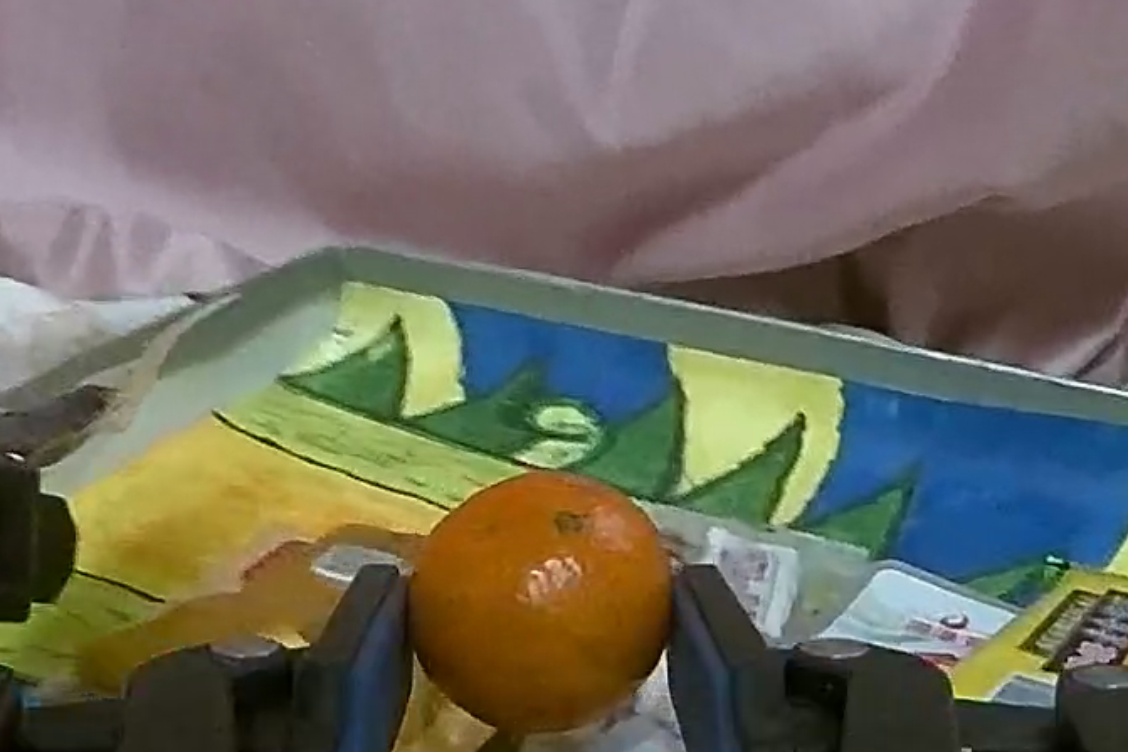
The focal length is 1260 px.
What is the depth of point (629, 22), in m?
0.504
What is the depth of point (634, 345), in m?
0.385
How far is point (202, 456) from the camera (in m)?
0.342
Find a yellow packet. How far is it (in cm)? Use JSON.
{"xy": [1098, 619], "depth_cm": 21.1}
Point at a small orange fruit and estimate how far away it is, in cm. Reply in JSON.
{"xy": [547, 581], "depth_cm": 13.1}
